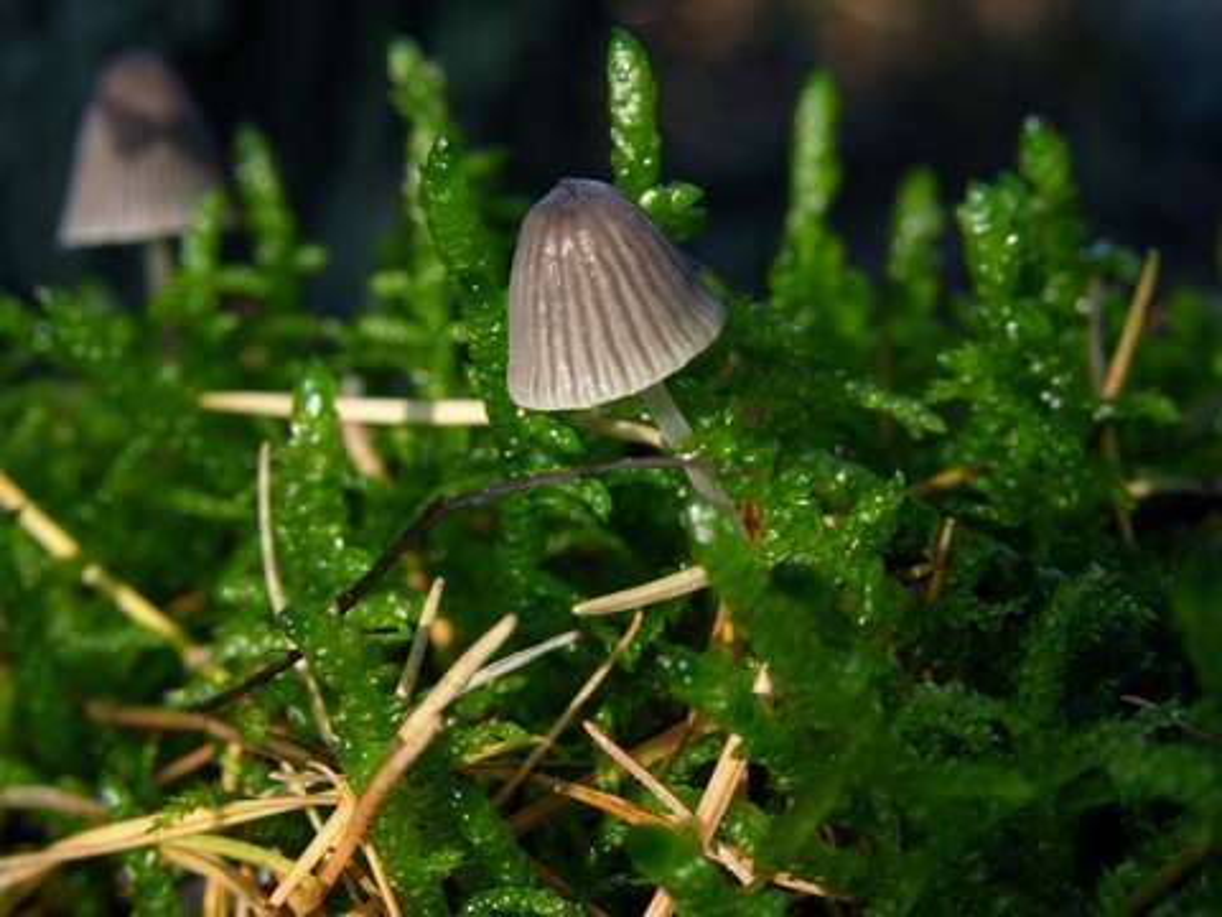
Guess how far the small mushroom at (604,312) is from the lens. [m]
0.123 m, roughly.
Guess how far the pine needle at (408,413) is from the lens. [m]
0.156 m, roughly.
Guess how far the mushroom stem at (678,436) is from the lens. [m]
0.131 m, roughly.
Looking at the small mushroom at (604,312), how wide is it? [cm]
Something like 1.1 cm.
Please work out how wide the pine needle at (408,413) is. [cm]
0.2 cm
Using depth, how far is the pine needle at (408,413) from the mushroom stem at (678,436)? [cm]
It comes to 3.1 cm.
